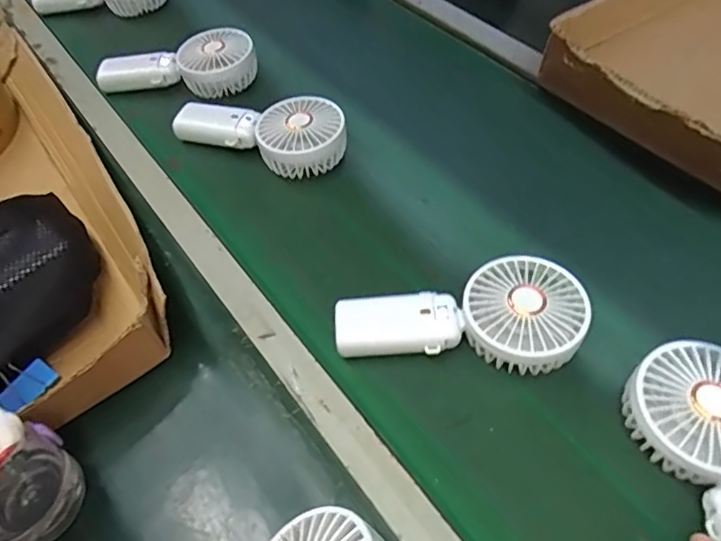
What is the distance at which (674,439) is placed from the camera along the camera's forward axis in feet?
1.21

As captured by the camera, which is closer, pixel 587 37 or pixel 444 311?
pixel 444 311

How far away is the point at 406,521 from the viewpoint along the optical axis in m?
0.37

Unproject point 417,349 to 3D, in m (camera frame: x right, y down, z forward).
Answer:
(0.042, 0.059, 0.429)

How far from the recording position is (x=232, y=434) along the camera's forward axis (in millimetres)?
395

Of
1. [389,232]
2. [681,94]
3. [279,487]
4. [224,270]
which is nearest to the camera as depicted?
[279,487]

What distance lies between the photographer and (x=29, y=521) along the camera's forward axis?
0.34 m

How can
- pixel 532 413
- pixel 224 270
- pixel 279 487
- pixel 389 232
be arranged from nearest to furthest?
pixel 279 487 → pixel 532 413 → pixel 224 270 → pixel 389 232

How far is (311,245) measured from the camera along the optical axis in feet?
1.84

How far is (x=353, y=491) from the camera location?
0.37 metres

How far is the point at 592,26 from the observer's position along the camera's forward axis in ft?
2.08

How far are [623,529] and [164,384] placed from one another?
1.078 ft

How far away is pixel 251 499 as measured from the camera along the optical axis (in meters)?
0.37

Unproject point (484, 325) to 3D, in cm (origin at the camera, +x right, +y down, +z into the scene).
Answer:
(9.0, 4.0, 42.0)

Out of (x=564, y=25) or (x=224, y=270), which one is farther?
(x=564, y=25)

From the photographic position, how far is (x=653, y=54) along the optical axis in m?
0.64

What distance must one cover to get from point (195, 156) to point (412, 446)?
0.37 metres

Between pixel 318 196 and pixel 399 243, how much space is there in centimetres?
9.7

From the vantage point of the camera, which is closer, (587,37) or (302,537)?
(302,537)

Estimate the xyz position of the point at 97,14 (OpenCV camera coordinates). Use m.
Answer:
(-0.362, -0.353, 0.757)

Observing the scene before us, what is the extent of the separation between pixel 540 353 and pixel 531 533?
0.390ft

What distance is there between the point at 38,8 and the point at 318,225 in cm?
50.6

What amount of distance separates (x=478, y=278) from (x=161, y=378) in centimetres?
25.5
